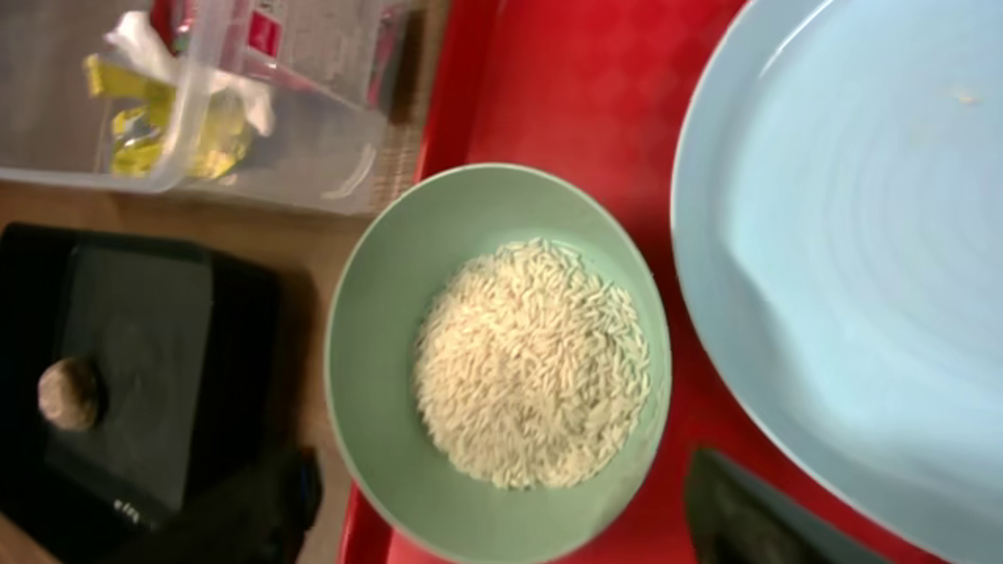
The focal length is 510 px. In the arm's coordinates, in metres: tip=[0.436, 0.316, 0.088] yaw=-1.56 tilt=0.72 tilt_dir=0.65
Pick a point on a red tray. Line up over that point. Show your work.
Red tray: at (569, 75)
Spot straight below the gripper: (610, 416)
Gap right in the image ≈ -0.017 m
Gap up in the image ≈ 0.127 m
Image right, in the arm's axes = (cos(yaw), sin(yaw)) = (cos(-1.56), sin(-1.56)) = (0.011, -1.000)
Image up, in the arm's axes = (-sin(yaw), cos(yaw)) = (1.000, 0.011)
Move = gap right × image right + gap up × image up = -0.017 × (0.011, -1.000) + 0.127 × (1.000, 0.011) = (0.127, 0.018) m
Target = tip + move = (0.436, 0.316) + (0.127, 0.018) = (0.563, 0.334) m
Length of the move = √(0.127² + 0.018²) = 0.128 m
Already lined up (within 0.02 m)? 0.128 ≥ 0.02, so no
